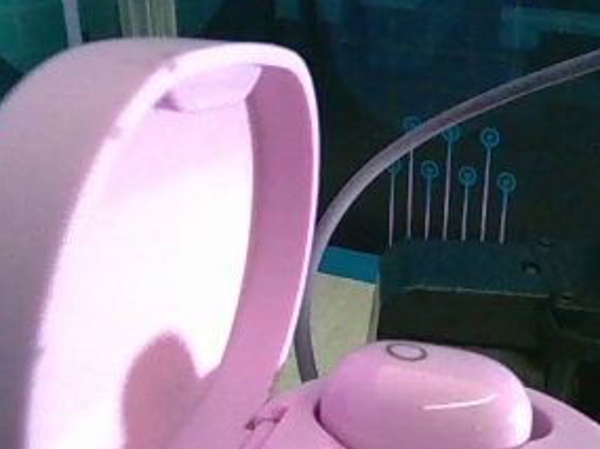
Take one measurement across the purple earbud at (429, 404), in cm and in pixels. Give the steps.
Real size ≈ 2.3 cm
Edges: (321, 404), (531, 404)
Size in the image = 531 − 321 = 210 px
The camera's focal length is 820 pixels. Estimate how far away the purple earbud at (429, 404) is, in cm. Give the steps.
Depth = focal length × real size ÷ size in the image = 820 × 2.3 ÷ 210 = 9.0 cm
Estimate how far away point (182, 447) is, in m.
0.097
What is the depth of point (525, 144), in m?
0.711
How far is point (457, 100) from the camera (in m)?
0.720
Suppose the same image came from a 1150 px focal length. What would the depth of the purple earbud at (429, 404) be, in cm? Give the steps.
Depth = focal length × real size ÷ size in the image = 1150 × 2.3 ÷ 210 = 12.6 cm
